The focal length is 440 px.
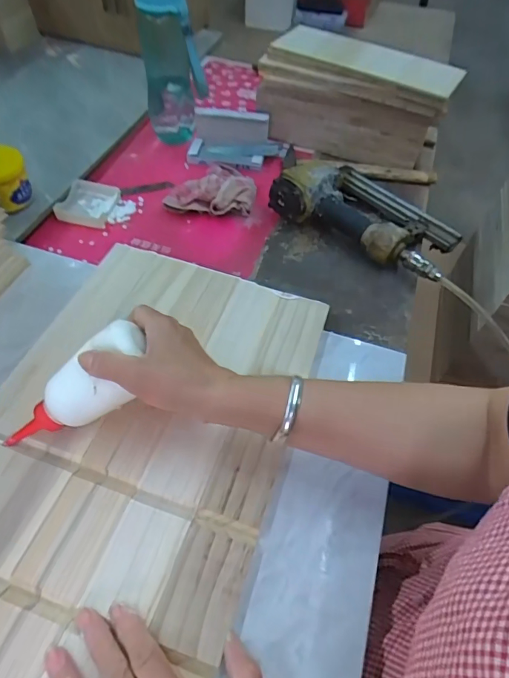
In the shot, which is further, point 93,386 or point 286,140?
point 286,140

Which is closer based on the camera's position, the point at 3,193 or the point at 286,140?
the point at 3,193

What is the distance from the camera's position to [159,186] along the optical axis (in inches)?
27.18

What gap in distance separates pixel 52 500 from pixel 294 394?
228 mm

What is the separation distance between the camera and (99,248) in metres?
0.609

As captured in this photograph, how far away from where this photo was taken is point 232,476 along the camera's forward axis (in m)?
0.396

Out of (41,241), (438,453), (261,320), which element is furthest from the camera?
(41,241)

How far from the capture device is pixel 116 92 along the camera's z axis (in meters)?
0.841

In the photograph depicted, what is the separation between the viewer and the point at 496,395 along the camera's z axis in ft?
1.070

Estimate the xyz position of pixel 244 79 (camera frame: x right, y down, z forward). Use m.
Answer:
(-0.021, -0.545, 0.927)

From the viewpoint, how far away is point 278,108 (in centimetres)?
75.8

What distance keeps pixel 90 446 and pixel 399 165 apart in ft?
2.098

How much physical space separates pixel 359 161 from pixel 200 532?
64.6 centimetres

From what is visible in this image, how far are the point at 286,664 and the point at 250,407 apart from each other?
18.8 centimetres

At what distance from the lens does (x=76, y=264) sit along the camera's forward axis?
0.551 m

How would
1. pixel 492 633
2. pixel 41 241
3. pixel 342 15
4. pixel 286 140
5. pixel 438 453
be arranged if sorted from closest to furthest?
pixel 492 633 → pixel 438 453 → pixel 41 241 → pixel 286 140 → pixel 342 15

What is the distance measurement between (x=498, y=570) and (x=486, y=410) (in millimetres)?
155

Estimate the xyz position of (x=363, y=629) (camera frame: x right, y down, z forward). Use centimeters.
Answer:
(8.5, 22.7, 34.4)

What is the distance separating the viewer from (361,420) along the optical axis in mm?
329

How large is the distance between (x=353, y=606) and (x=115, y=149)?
0.744 m

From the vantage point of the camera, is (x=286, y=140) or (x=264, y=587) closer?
(x=264, y=587)

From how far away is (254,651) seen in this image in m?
0.325

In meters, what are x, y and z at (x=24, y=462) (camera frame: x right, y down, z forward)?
(-0.206, 0.111, 0.396)
